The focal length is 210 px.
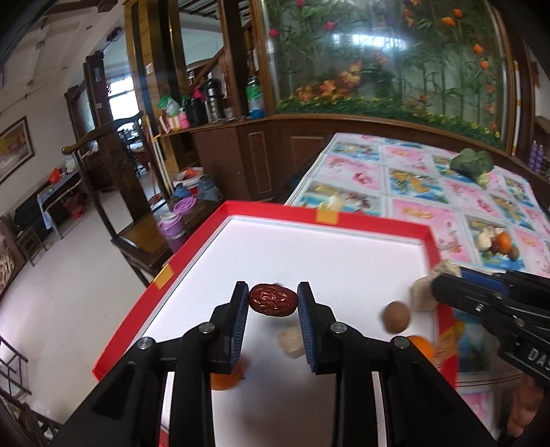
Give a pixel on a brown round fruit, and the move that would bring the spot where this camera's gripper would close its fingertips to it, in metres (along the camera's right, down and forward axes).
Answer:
(396, 316), offset (0.092, 0.028, 0.000)

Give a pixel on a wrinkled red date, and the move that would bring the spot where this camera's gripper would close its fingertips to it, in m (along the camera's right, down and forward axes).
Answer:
(273, 304), offset (0.001, 0.004, -0.020)

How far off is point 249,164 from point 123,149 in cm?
90.7

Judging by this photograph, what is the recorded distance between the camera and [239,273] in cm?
21.3

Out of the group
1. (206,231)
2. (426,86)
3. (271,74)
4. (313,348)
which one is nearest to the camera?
(313,348)

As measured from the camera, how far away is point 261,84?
117.5 centimetres

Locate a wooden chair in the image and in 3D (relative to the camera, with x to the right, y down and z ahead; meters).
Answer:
(137, 237), at (-0.574, 0.021, 0.770)

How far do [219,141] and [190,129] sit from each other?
0.29 m

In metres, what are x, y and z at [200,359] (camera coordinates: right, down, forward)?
(-0.025, 0.044, 0.061)

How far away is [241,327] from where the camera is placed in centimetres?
9.1

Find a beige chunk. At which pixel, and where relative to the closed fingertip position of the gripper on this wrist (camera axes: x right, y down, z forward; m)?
[290,339], offset (0.012, 0.039, 0.004)

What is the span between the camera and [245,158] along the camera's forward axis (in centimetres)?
145.2

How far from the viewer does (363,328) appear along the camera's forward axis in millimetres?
147

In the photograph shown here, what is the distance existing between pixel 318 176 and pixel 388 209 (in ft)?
0.47

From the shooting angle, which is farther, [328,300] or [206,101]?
[206,101]

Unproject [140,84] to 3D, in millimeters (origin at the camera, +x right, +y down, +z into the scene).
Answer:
(-1277, -1427, 1360)

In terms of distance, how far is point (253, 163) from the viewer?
1496 millimetres

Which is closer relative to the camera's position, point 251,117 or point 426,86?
point 426,86

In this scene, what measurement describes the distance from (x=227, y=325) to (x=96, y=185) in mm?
4642

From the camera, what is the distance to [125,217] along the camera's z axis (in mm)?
2026

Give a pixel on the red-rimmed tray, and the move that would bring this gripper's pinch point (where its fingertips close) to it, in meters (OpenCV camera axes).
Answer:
[326,217], offset (0.062, -0.053, 0.109)

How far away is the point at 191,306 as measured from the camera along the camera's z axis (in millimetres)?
184

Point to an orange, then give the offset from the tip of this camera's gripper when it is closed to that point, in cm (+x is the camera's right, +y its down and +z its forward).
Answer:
(225, 378), offset (-3.0, 5.9, -2.0)
